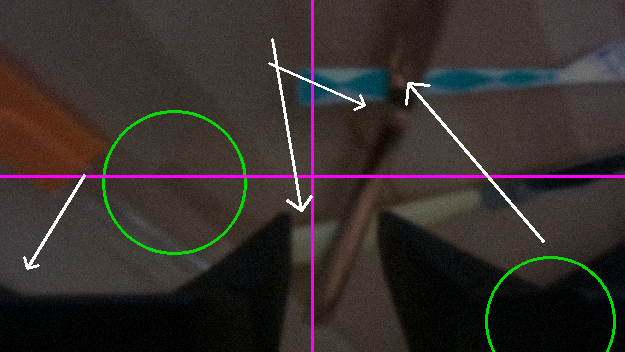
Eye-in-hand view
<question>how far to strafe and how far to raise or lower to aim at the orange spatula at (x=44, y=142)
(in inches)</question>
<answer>Left: 4.6 inches, then up: 0.9 inches.</answer>
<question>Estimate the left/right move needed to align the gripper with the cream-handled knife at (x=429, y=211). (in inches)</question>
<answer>Right: 1.9 inches.</answer>
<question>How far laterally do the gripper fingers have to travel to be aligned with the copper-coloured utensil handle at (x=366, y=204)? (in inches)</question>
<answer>Right: 0.6 inches.</answer>
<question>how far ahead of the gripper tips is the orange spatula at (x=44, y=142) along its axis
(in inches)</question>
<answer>1.0 inches.</answer>
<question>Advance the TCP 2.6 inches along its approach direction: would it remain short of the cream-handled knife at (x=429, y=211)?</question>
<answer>No.</answer>
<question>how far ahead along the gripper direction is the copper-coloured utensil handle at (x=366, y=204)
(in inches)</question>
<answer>1.6 inches.</answer>
